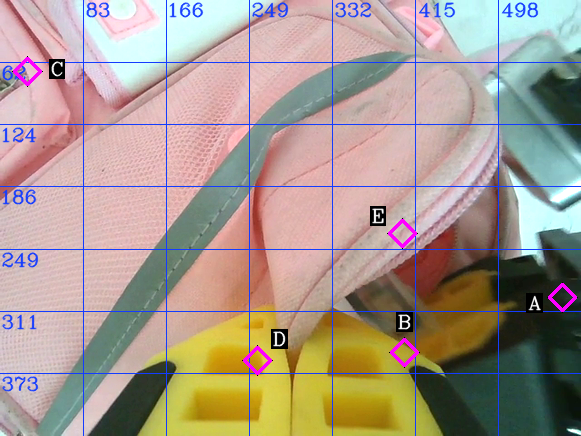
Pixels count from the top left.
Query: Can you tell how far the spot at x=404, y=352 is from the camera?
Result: 2.7 inches
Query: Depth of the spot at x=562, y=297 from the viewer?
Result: 3.2 inches
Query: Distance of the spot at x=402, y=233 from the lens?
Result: 2.8 inches
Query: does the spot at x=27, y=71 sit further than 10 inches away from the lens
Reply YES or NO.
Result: NO
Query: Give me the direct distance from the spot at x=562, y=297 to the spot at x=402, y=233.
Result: 1.8 inches
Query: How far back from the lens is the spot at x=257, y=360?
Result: 2.7 inches
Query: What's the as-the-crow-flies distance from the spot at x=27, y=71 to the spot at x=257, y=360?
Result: 7.5 inches
